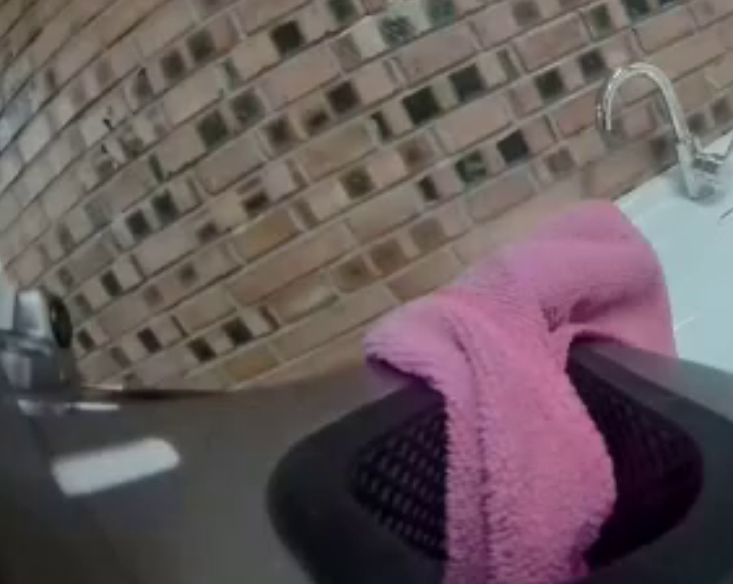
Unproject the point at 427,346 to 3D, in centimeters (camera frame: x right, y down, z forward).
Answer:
(1.4, 1.3, 9.8)

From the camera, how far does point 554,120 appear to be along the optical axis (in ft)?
1.637

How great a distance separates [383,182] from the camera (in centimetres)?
59.1

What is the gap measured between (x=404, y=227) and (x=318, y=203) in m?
0.135

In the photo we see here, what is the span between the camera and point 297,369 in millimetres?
776

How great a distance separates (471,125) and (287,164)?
0.933ft

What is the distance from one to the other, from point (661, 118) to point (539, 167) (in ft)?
0.762

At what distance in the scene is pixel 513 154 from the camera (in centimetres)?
53.6

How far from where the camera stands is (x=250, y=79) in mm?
555

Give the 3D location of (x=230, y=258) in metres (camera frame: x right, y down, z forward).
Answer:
(-0.223, -0.047, 0.694)

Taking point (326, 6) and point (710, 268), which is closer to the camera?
point (710, 268)

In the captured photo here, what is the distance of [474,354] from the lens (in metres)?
0.091

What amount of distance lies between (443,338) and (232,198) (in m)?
0.611

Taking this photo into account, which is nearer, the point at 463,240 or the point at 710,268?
the point at 710,268

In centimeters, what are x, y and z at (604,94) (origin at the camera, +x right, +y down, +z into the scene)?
(29.7, -24.8, 39.8)

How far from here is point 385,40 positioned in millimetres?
493

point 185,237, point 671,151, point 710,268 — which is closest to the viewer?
point 710,268

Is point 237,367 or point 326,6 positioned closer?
point 326,6

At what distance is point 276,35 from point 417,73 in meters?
0.216

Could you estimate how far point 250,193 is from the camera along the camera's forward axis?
2.084 ft

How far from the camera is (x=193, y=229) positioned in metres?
0.682

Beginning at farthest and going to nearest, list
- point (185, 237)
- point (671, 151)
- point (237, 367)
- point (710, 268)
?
1. point (237, 367)
2. point (185, 237)
3. point (671, 151)
4. point (710, 268)

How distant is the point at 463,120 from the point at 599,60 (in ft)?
0.774
